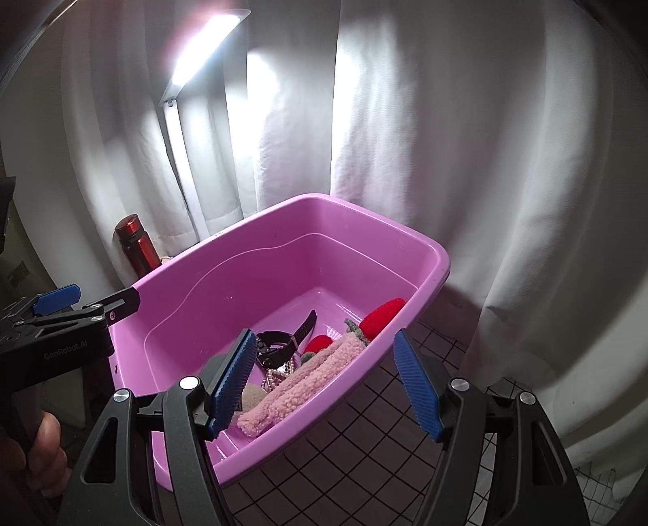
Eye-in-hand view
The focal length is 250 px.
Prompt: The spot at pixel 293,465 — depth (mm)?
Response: 253

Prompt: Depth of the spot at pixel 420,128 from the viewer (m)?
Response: 0.225

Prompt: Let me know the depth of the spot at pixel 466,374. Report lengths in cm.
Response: 30.6

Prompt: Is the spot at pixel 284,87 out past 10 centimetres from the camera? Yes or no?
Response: Yes.

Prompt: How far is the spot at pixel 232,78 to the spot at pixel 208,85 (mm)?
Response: 92

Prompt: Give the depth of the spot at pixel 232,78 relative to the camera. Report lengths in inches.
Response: 13.7

